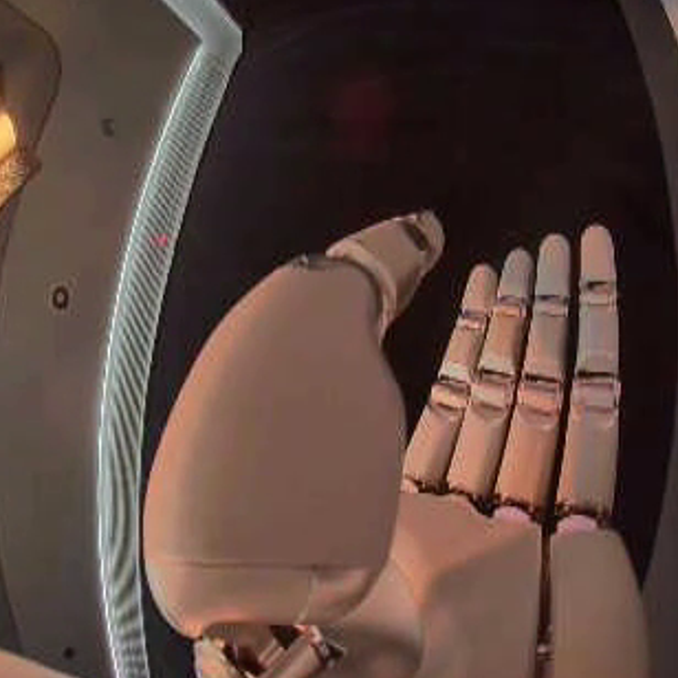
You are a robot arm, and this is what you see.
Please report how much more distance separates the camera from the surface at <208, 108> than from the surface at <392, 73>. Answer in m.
roughly 0.59 metres
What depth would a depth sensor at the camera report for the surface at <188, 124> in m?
roughly 1.32 metres
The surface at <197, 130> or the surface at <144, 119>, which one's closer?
the surface at <144, 119>
